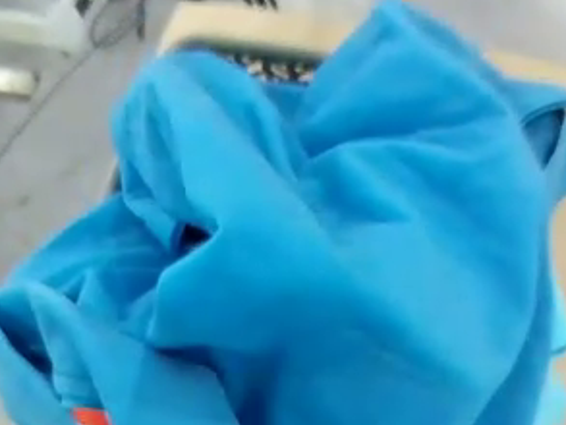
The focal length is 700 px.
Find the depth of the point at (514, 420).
roughly 25.3cm
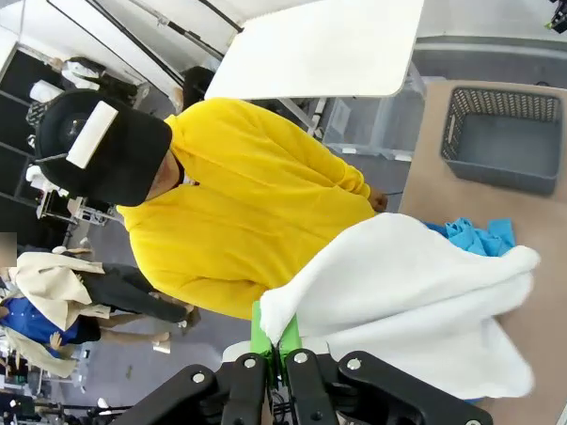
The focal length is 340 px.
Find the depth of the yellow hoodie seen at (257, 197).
roughly 64.1cm
